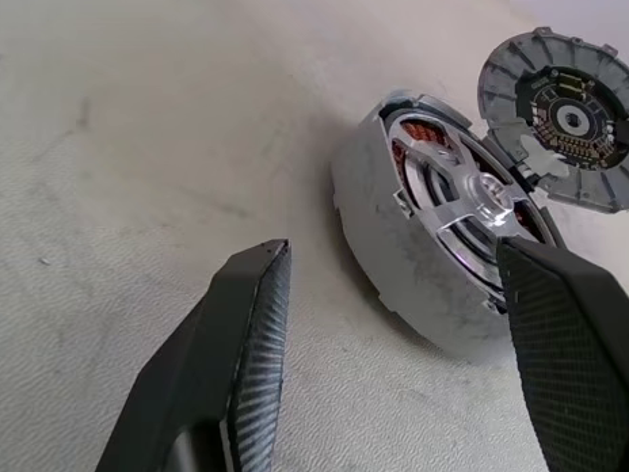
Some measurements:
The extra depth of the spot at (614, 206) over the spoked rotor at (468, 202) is 34mm.
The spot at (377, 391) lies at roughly 136mm from the camera.
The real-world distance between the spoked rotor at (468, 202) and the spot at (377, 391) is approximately 65mm.
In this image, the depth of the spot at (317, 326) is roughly 136mm.
